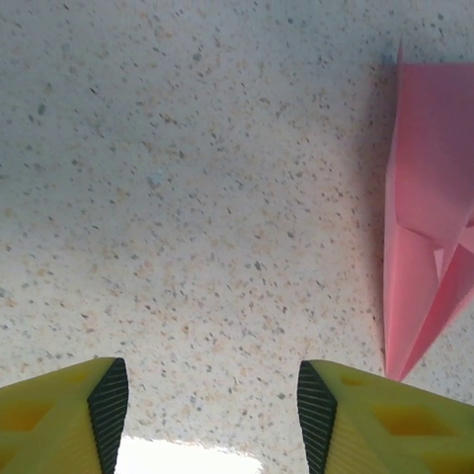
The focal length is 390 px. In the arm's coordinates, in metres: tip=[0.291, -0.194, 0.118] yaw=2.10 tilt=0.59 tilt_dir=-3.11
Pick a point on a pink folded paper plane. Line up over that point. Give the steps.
Pink folded paper plane: at (444, 177)
Going straight down, the gripper lands at: (149, 311)
Offset right in the picture ≈ 0.165 m
Offset up in the picture ≈ 0.074 m
Picture right, in the arm's axes = (cos(yaw), sin(yaw)) = (cos(2.10), sin(2.10)) = (-0.505, 0.863)
Picture up, in the arm's axes = (-sin(yaw), cos(yaw)) = (-0.863, -0.505)
Move = offset right × picture right + offset up × picture up = 0.165 × (-0.505, 0.863) + 0.074 × (-0.863, -0.505) = (-0.147, 0.105) m
Target = tip + move = (0.291, -0.194) + (-0.147, 0.105) = (0.144, -0.089) m
Distance to move = √((-0.147)² + 0.105²) = 0.181 m
Lined up before moving (within 0.02 m)? 0.181 ≥ 0.02, so no
